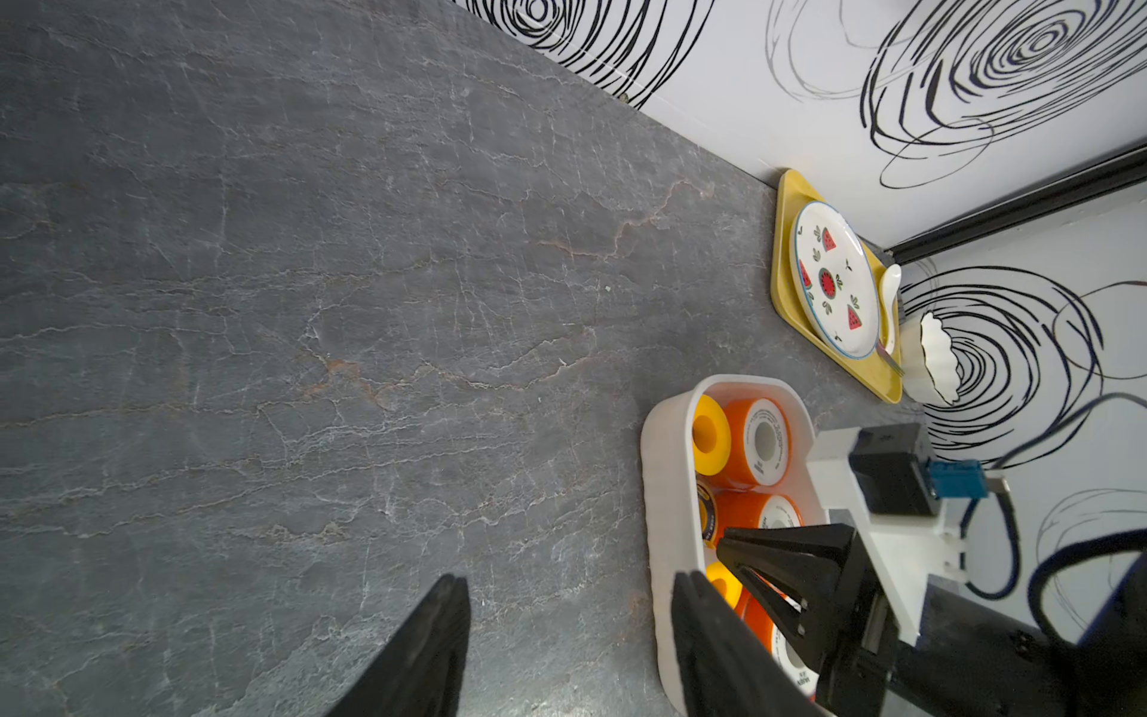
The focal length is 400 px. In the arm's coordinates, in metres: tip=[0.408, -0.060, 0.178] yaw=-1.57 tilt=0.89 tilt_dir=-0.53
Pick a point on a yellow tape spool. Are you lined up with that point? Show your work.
Yellow tape spool: at (711, 424)
Spot straight below the gripper: (416, 525)
Error right in the image ≈ 0.209 m
Error up in the image ≈ 0.063 m
Image right, in the arm's axes = (cos(yaw), sin(yaw)) = (cos(-1.57), sin(-1.57)) = (0.001, -1.000)
Image up, in the arm's axes = (-sin(yaw), cos(yaw)) = (1.000, 0.001)
Move = error right × image right + error up × image up = 0.209 × (0.001, -1.000) + 0.063 × (1.000, 0.001) = (0.063, -0.209) m
New position = tip + move = (0.408, -0.060) + (0.063, -0.209) = (0.471, -0.269) m
Length of the move = √(0.063² + (-0.209)²) = 0.218 m
Lined up (within 0.02 m)? 0.218 ≥ 0.02, so no
